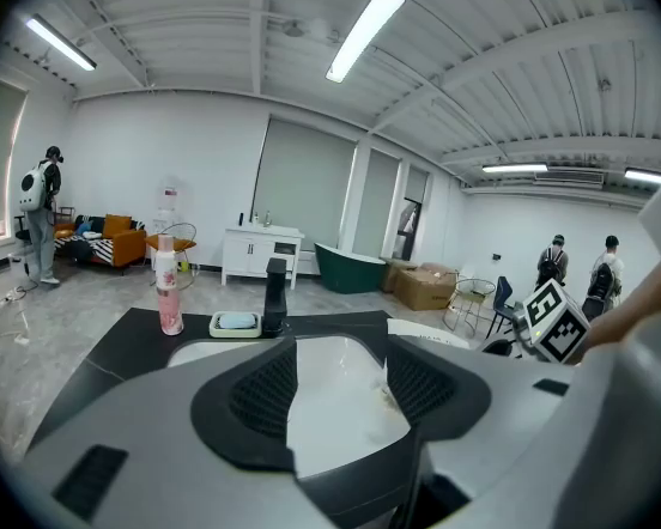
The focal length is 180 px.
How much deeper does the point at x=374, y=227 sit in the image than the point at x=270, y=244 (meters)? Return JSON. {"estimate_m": 1.08}
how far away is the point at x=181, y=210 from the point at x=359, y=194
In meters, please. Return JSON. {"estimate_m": 2.83}
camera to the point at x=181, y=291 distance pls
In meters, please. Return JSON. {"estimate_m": 1.75}
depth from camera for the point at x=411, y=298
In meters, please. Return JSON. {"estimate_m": 2.50}
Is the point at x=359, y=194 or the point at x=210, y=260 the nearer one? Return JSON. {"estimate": "point at x=210, y=260"}
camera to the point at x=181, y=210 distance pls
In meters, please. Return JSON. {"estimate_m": 2.13}
